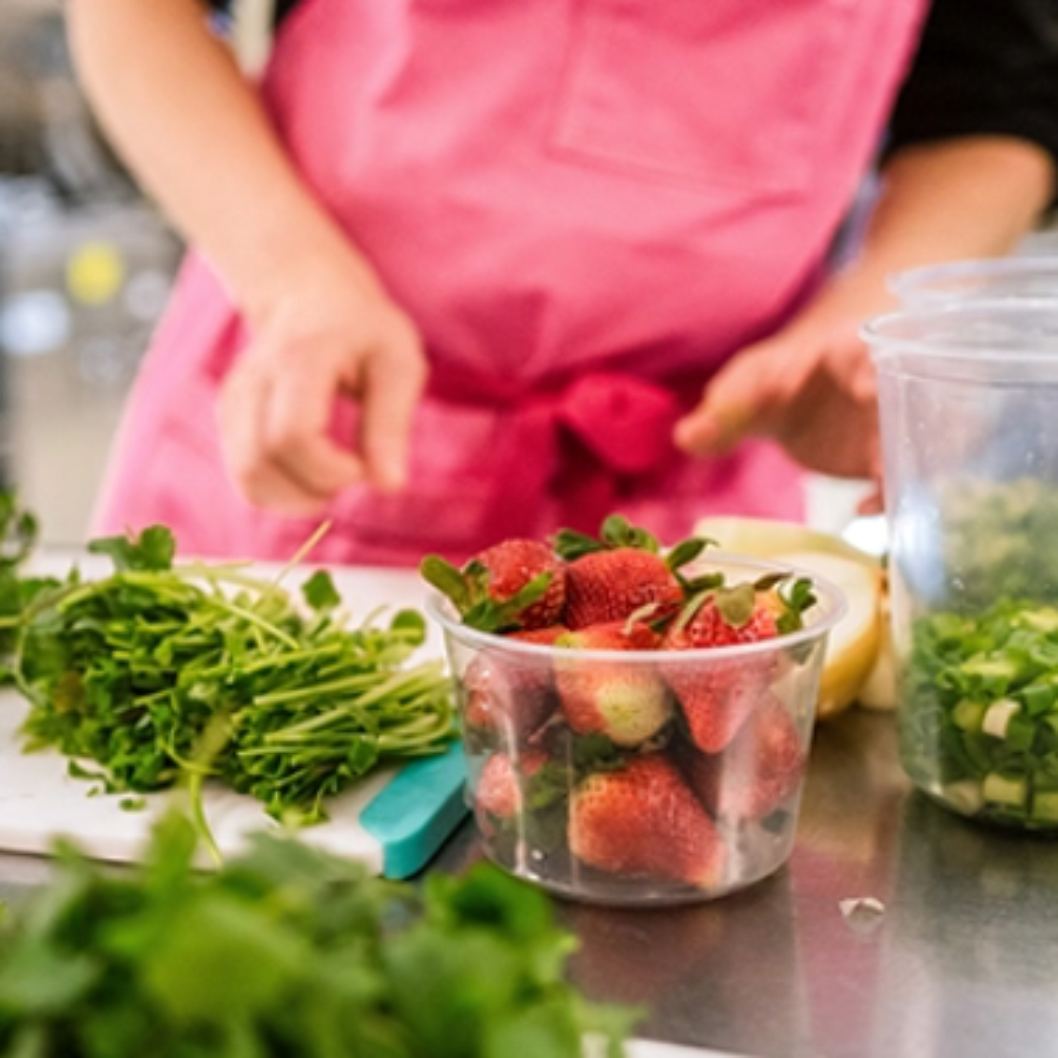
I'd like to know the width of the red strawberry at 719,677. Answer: 31mm
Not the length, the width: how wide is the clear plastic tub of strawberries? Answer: 110mm
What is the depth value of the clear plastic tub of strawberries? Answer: 697mm
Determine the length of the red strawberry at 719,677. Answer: 44mm
